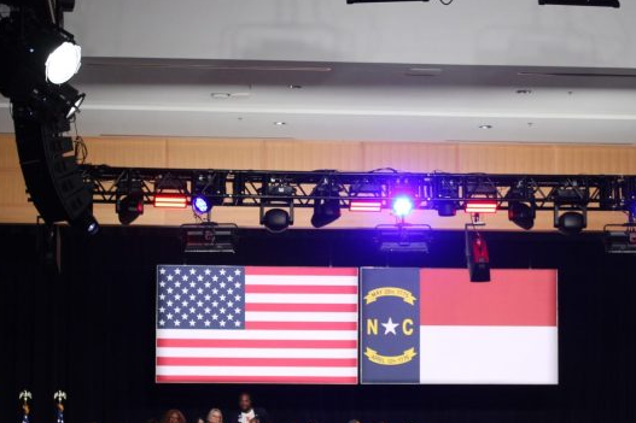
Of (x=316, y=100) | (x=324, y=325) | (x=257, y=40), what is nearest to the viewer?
(x=257, y=40)

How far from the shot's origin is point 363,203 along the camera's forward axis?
55.4ft

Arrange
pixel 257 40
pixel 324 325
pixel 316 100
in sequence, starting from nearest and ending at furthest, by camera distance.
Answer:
pixel 257 40, pixel 316 100, pixel 324 325

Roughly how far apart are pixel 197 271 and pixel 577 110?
244 inches

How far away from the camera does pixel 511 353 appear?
2084cm

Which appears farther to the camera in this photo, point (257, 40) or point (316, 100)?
point (316, 100)

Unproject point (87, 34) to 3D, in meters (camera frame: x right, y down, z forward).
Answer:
(-2.15, -1.65, 13.57)

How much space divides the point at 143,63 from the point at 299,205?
11.1ft

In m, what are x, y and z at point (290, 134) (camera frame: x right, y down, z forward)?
(-0.37, -1.03, 19.32)

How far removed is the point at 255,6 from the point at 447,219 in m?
7.32

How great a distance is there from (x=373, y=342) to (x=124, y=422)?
12.6 ft

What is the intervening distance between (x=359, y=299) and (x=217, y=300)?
6.67 ft

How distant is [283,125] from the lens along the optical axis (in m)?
18.6

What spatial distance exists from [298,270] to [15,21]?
37.6ft

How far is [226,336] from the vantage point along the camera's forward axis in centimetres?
2051

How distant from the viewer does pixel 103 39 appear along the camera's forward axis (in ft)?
44.6

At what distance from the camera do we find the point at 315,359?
2062 centimetres

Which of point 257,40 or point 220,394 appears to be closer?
point 257,40

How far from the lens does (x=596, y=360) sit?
71.2ft

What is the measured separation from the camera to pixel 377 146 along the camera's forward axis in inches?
785

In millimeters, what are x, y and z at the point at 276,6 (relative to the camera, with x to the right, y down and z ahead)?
(-386, -1938, 13695)

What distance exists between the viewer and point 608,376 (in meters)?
21.7

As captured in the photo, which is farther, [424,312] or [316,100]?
[424,312]
